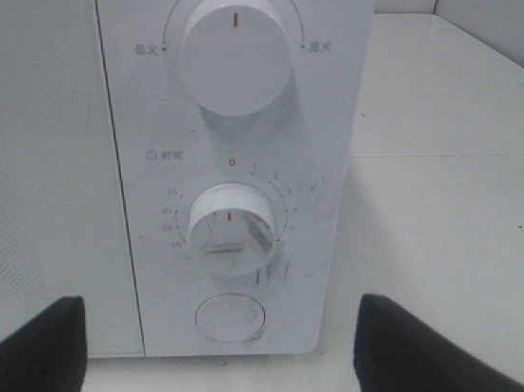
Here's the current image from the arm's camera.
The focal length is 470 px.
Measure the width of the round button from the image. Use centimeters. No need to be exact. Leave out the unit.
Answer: 4
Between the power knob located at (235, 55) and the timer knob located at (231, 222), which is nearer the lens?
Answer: power knob
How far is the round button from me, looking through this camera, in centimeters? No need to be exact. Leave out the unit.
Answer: 24
